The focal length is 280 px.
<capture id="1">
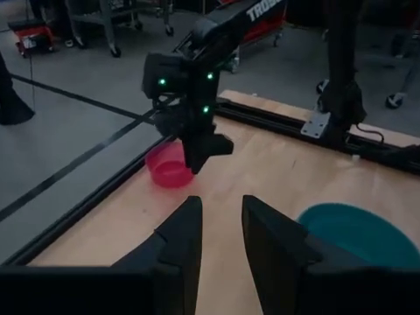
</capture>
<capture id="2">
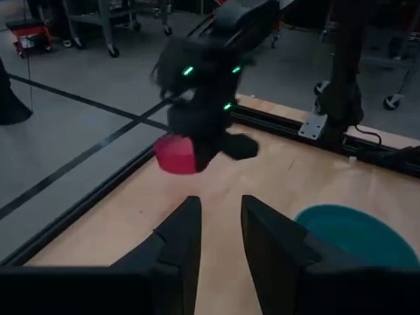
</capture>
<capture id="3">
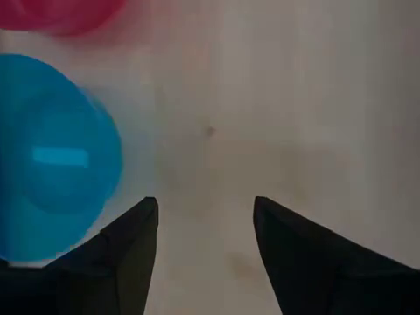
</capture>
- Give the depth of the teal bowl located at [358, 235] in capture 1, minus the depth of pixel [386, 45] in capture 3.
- 23.6 cm.
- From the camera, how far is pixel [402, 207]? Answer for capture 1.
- Approx. 58.9 cm.
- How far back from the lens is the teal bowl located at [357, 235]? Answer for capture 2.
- Approx. 39.8 cm.
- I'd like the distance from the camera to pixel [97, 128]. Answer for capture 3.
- Approx. 17.8 cm.
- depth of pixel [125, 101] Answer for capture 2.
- Approx. 254.3 cm.
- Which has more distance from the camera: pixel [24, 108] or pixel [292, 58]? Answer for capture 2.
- Pixel [292, 58].
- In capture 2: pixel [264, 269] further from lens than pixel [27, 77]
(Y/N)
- N.
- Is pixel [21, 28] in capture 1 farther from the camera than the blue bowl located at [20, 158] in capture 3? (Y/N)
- Y.
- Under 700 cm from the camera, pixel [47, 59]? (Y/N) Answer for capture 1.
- Y.
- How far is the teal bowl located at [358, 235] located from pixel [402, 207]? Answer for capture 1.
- Approx. 26.8 cm.
